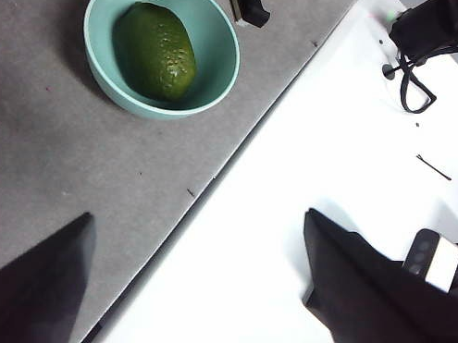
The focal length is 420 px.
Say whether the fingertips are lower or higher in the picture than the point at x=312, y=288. Higher.
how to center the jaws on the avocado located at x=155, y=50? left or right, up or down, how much Left 1.4 inches, up 0.4 inches.
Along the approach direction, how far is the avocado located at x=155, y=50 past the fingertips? 8.4 inches.
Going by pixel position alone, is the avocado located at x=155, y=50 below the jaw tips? No.
